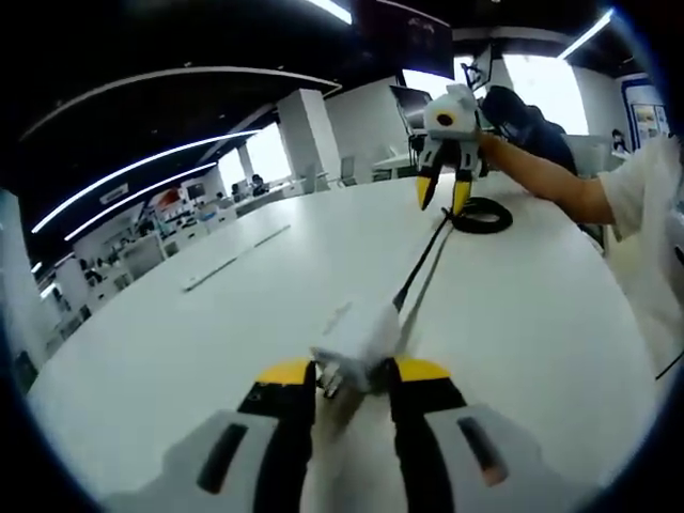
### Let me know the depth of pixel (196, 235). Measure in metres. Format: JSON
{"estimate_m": 1.946}

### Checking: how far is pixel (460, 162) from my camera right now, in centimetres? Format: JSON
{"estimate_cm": 27.2}

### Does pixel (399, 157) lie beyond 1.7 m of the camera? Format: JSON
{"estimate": true}

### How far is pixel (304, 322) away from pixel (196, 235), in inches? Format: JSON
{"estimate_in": 92.0}

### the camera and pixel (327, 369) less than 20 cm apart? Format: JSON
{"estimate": true}

